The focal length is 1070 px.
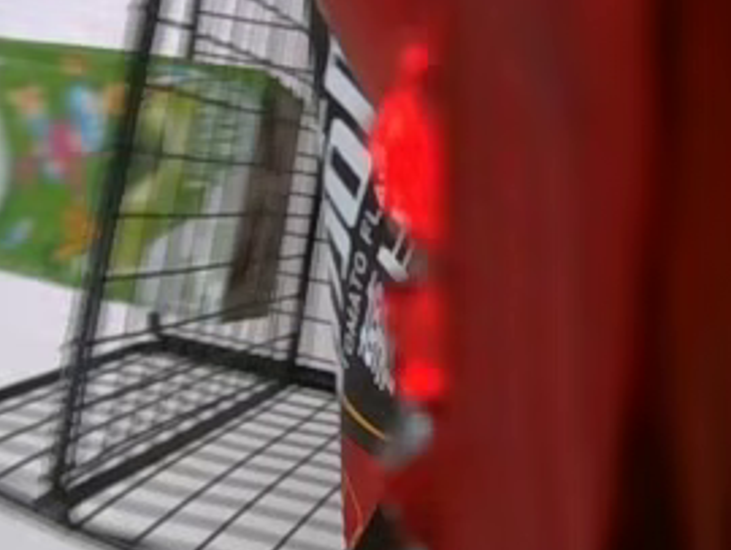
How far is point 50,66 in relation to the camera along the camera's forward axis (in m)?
0.291

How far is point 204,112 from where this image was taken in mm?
298

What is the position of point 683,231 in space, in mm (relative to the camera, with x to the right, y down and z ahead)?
(17, -2, 55)

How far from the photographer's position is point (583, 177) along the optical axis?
56mm

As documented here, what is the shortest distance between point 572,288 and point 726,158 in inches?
0.42

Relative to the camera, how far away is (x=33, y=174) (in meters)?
0.296

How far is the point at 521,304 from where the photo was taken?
5.7 centimetres

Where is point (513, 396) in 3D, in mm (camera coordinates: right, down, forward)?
(8, 7, 58)

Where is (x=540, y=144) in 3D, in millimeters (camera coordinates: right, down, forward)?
(9, -7, 57)

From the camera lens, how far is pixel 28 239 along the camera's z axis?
0.299 m

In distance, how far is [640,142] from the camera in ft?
0.179

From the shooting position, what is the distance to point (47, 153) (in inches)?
11.60

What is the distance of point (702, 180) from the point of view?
0.055 metres
